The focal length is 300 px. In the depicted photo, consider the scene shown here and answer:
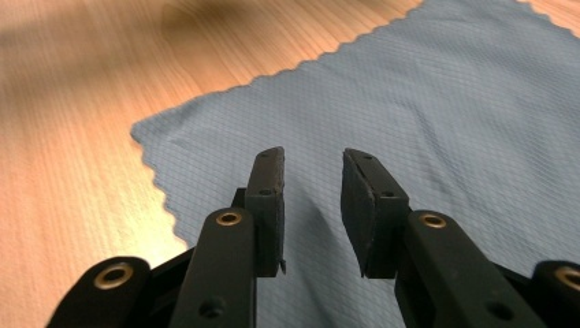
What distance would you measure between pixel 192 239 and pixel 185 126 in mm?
59

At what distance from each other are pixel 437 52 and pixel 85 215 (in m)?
0.200

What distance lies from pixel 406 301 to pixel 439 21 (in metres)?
0.180

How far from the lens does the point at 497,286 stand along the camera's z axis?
5.0cm

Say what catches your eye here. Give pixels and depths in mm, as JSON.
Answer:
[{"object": "cloth", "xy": [443, 103], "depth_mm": 153}]

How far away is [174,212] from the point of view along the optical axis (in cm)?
12.9

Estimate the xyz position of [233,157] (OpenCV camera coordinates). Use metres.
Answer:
(-0.027, -0.003, 0.142)

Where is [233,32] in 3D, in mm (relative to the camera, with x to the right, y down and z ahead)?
(-35, -83, 186)

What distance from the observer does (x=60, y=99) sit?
6.45 inches

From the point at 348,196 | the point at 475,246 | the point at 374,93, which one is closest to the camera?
the point at 475,246

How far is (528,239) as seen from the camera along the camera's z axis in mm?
118

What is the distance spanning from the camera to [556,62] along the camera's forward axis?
0.537 feet

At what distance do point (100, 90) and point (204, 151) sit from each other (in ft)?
0.252

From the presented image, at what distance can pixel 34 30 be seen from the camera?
0.193 m

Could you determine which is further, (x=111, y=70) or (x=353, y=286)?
(x=111, y=70)

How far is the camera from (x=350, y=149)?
9.9 centimetres

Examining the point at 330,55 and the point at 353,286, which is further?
the point at 330,55

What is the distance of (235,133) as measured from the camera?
0.487 ft
